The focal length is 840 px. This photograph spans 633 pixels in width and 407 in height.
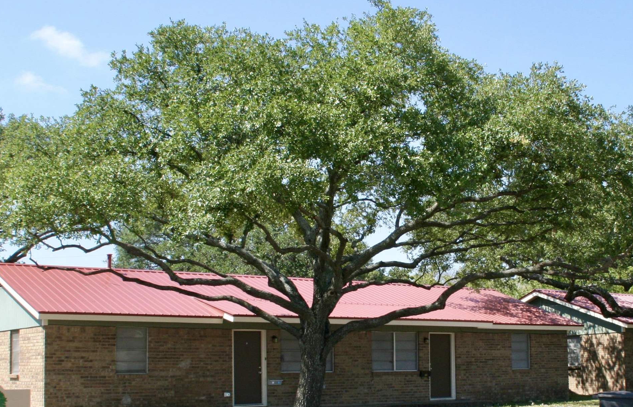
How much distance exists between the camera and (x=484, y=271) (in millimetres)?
20342

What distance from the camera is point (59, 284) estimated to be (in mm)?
22558

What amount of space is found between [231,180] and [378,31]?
4.33 metres

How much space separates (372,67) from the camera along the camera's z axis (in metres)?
14.4

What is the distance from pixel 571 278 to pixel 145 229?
10796 millimetres

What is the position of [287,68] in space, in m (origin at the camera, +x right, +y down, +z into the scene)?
(-0.52, -2.47, 15.37)

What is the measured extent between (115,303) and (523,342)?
44.9ft

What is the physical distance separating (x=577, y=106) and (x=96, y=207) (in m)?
8.67

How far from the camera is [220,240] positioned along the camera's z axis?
17573 millimetres

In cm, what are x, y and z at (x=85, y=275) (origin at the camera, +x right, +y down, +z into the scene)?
(-620, 194, 2276)

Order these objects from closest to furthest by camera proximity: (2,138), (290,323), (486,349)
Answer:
(290,323) → (486,349) → (2,138)

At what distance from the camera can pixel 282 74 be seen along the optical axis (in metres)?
15.0

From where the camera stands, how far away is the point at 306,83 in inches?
577

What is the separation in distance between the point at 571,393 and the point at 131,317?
17.3 metres

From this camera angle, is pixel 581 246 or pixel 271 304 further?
pixel 271 304

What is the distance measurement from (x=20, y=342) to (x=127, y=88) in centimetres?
894

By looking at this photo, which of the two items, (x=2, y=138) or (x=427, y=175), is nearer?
(x=427, y=175)

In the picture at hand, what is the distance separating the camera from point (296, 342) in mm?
23574

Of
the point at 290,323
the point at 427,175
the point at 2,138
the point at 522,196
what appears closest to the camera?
the point at 427,175

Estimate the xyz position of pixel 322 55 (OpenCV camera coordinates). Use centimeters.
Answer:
(12, -276, 1567)

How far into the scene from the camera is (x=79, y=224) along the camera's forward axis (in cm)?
1457

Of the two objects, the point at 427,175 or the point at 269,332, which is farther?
the point at 269,332

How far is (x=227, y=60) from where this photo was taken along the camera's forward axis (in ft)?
51.1
